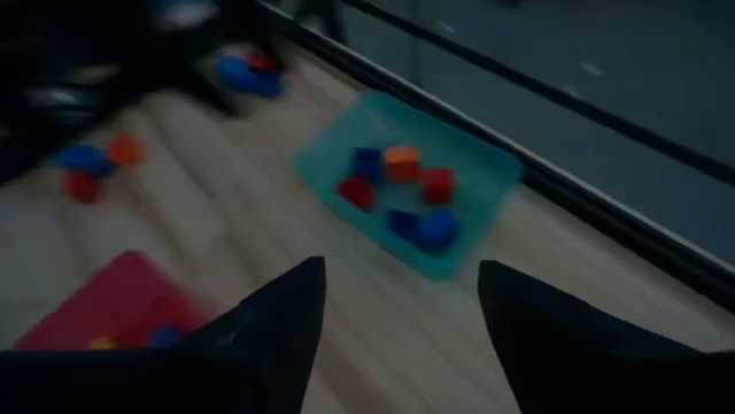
1. Which is at a greater distance from the camera, the point at (280, 383) or the point at (476, 29)?
The point at (476, 29) is the more distant one.
2. Estimate how far from the lens the point at (453, 22) is.
Somewhere near 1.98 meters.
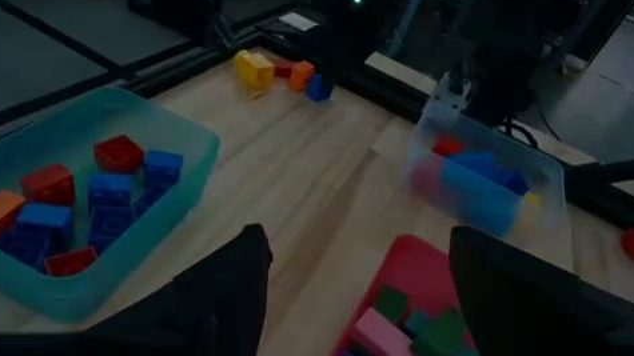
3. Which is at a greater distance from the camera, the point at (314, 344) or the point at (71, 280)?
The point at (314, 344) is the more distant one.
4. Estimate how far from the lens the point at (127, 266) is.
Somewhere near 0.33 meters.
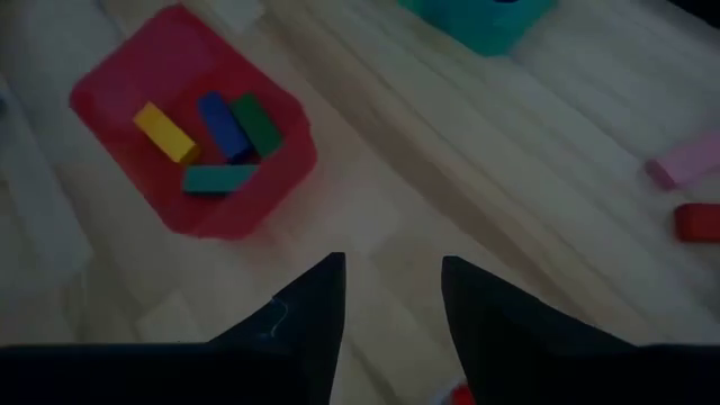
5. Which is at a greater distance from the camera, the point at (452, 150) or the point at (176, 107)?
The point at (176, 107) is the more distant one.
6. Estimate how far from the lens the point at (405, 129) is.
Somewhere near 0.32 meters.
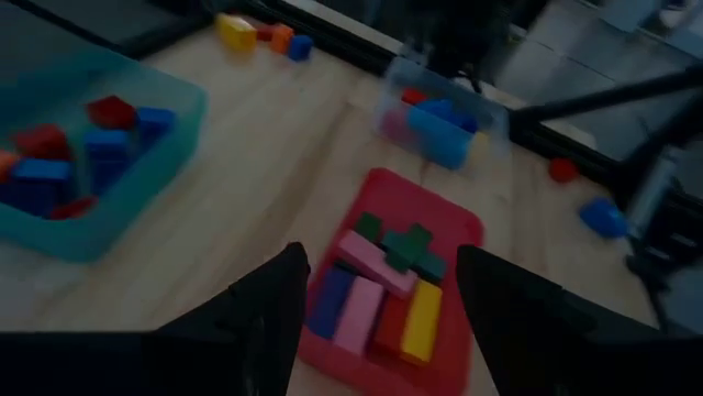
7. Which is at a greater distance from the camera, the point at (286, 178) or the point at (363, 121)?
The point at (363, 121) is the more distant one.
8. Estimate how far from the lens the point at (631, 36) is.
Somewhere near 4.12 meters.
